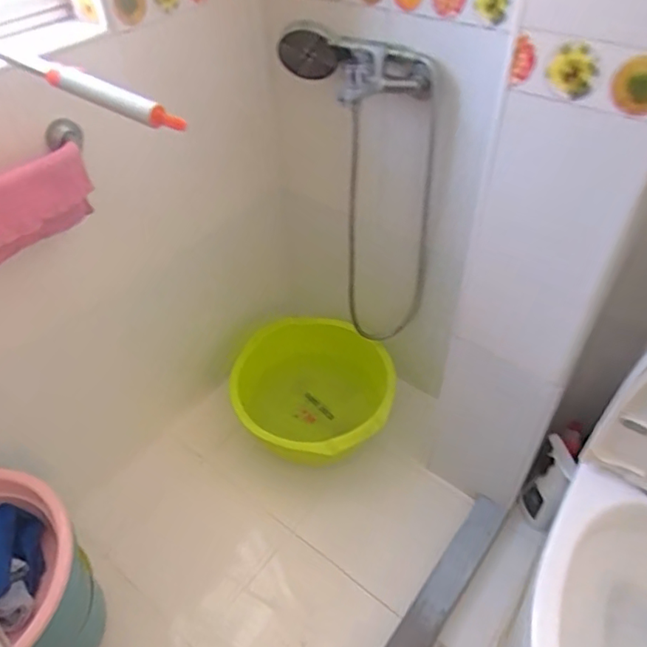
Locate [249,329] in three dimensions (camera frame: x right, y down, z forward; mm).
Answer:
(-211, 18, 1521)

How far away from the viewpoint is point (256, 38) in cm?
110.2

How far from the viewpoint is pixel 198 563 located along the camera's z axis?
122.8 centimetres

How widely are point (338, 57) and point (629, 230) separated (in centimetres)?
60.3

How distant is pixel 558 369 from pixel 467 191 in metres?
0.468

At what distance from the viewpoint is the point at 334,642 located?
1.096 metres

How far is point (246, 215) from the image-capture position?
1.413 meters

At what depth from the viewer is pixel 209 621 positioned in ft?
3.751

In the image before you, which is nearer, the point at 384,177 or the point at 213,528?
the point at 384,177

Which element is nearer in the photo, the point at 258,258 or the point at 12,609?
the point at 12,609

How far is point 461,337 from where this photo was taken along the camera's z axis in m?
1.341

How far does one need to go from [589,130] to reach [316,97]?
0.601 m

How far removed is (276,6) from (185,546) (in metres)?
1.194

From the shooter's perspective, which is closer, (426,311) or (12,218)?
(12,218)

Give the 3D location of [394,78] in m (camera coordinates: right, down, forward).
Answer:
(0.135, -0.463, 1.012)

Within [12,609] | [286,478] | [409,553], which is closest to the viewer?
[12,609]

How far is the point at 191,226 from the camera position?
4.734 feet

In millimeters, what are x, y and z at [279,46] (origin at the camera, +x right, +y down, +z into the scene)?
(-89, -561, 1082)

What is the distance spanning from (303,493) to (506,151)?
91.6 centimetres

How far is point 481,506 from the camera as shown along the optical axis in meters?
1.249

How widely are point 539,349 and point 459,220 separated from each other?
0.358m

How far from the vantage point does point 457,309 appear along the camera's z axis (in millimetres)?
1302

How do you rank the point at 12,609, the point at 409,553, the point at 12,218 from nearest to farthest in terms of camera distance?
the point at 12,218 → the point at 12,609 → the point at 409,553
